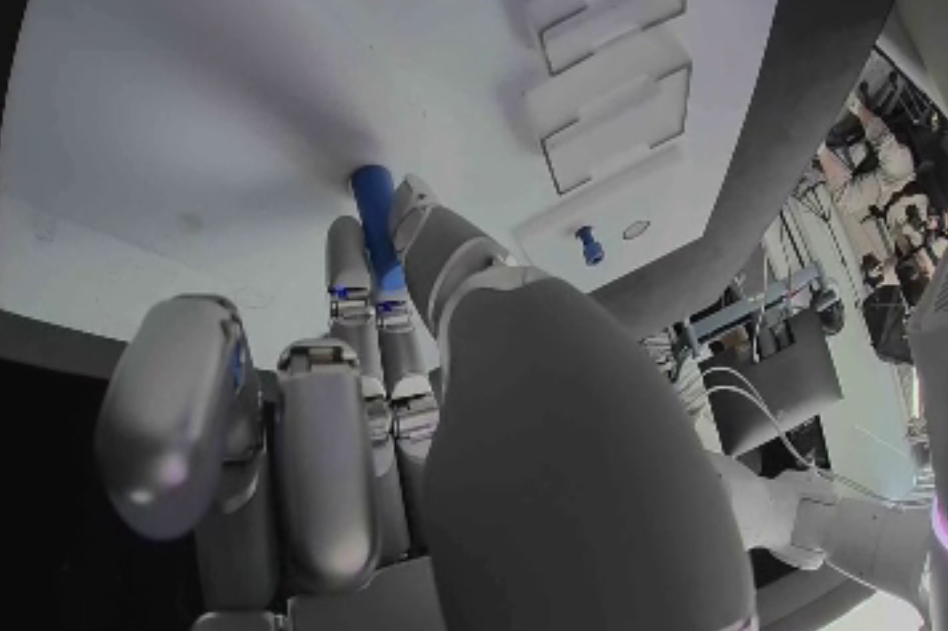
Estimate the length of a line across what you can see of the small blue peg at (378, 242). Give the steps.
True span ≈ 4.6 cm
Edge pixels: (369, 165), (385, 295)
Span in the image = sqrt((385 - 369)^2 + (295 - 165)^2) = 131 px
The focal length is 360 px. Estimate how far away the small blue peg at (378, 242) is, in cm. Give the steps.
Distance from the camera = focal length * true span / span in the image = 360 * 4.6 / 131 = 12.6 cm
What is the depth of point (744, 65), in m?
0.133
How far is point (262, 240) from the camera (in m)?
0.151
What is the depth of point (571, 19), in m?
0.094
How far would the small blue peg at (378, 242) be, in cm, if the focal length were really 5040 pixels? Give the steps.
Distance from the camera = focal length * true span / span in the image = 5040 * 4.6 / 131 = 177.0 cm
